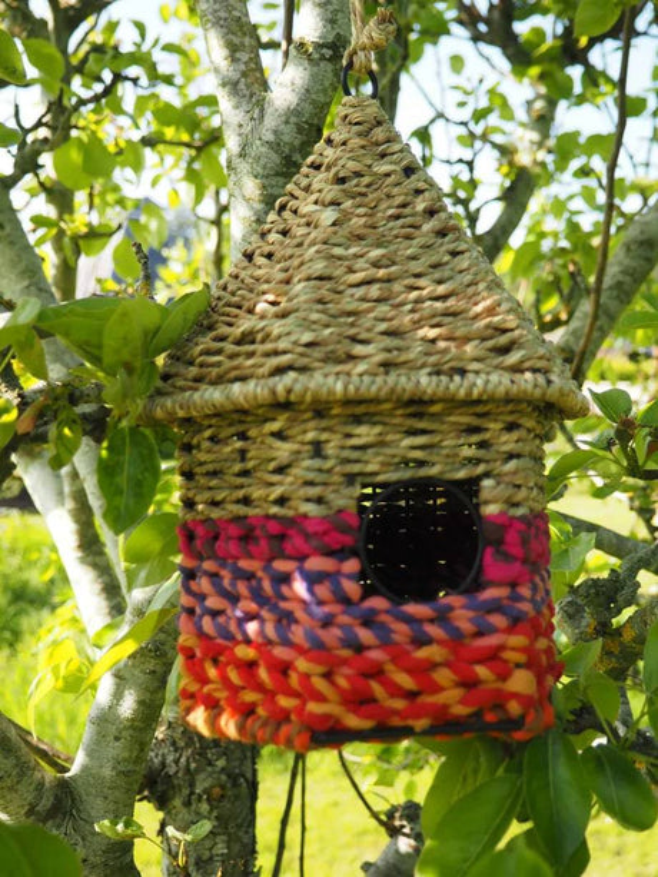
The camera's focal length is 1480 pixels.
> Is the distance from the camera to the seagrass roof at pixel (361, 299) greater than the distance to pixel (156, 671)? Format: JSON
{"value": false}
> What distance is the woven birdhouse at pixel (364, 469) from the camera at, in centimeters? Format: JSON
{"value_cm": 52.6}
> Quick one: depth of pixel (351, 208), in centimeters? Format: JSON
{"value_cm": 56.9}
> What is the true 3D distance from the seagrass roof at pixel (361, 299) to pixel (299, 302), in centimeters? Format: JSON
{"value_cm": 2.2}
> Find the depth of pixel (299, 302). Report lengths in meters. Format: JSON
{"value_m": 0.535}
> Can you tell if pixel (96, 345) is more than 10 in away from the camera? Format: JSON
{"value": true}
